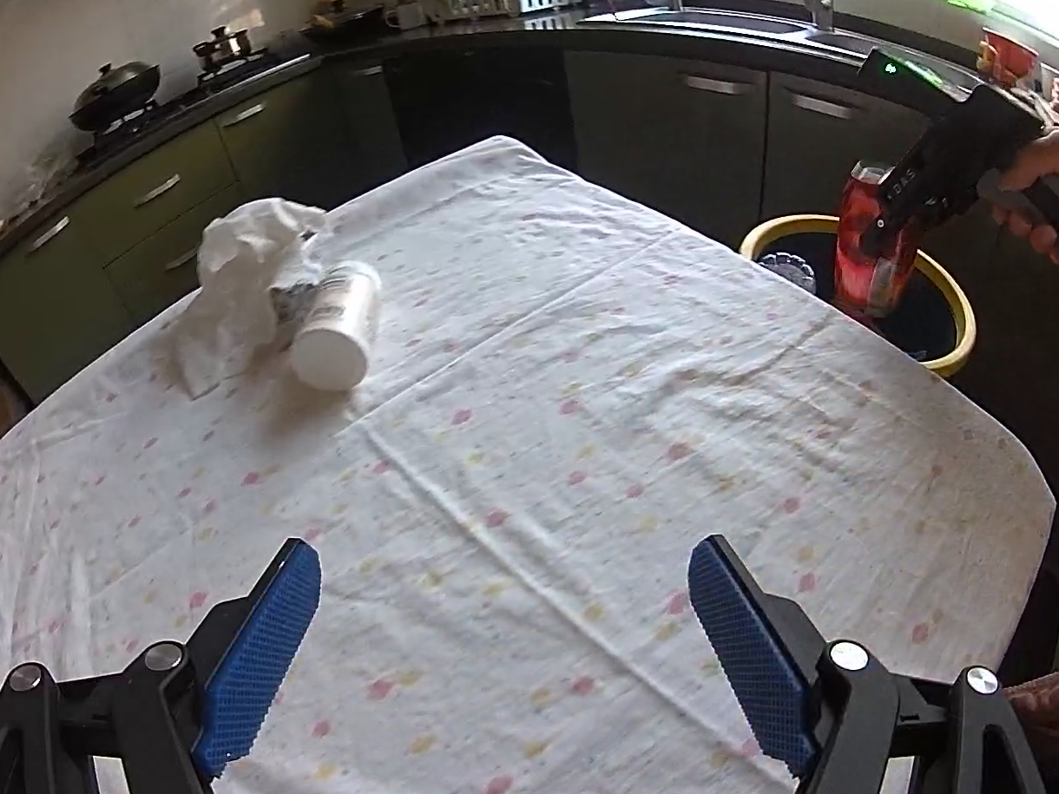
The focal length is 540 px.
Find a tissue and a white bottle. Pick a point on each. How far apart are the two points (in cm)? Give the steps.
Tissue: at (253, 250), depth ≈ 34.2 cm
White bottle: at (331, 348), depth ≈ 28.0 cm
Difference across the image ≈ 11.6 cm
Depth difference = 34.2 − 28.0 = 6.2 cm
Total distance = √(difference across the image² + depth difference²) = √(11.6² + 6.2²) = 13.2 cm
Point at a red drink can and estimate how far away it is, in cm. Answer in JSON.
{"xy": [871, 285], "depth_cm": 32.7}
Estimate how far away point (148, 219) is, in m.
1.158
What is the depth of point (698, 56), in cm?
66.0
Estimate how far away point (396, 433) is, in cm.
27.5
